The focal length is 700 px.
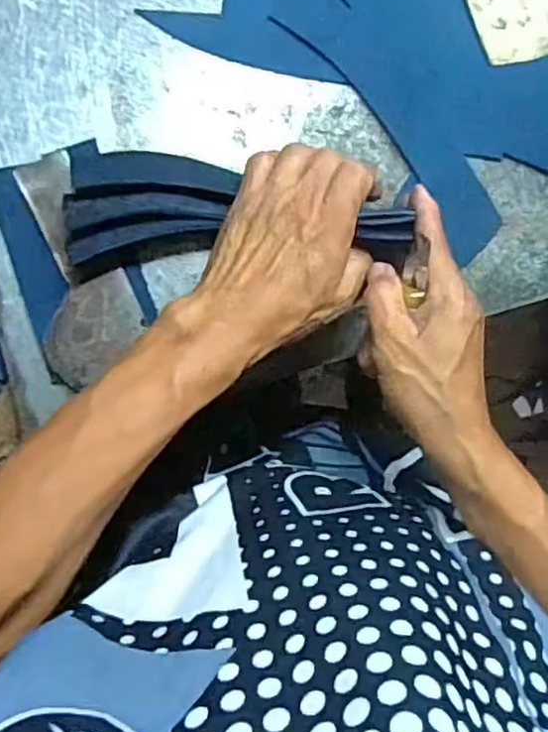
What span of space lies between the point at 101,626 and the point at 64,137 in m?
0.295

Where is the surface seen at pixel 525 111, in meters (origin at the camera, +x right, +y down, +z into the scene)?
(0.174, -0.176, 0.459)

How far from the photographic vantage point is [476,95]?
456 millimetres

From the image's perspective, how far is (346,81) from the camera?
0.456m

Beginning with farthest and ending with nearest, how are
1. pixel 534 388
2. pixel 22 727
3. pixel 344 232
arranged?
pixel 534 388, pixel 344 232, pixel 22 727

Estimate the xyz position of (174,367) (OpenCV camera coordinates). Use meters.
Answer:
(-0.050, 0.000, 0.373)

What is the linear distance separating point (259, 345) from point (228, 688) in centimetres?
17.4

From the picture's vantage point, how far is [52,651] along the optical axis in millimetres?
314

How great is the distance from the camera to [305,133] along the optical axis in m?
0.462

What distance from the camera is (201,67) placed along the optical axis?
1.493ft

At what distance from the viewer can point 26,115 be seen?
455 millimetres

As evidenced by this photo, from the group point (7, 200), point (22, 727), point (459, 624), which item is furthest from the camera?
point (7, 200)

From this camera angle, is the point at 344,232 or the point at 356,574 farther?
the point at 344,232

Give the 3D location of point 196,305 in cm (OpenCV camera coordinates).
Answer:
(-4.1, -3.3, 39.1)

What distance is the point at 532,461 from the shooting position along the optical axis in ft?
4.710

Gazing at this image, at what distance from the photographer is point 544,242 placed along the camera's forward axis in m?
0.467

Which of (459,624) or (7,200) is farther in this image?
(7,200)

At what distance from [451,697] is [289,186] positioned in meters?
0.276

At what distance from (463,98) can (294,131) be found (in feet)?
0.382

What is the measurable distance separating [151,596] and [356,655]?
0.124 metres

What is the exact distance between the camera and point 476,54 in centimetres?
45.1

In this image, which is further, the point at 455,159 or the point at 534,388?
the point at 534,388

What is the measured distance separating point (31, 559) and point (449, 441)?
215mm
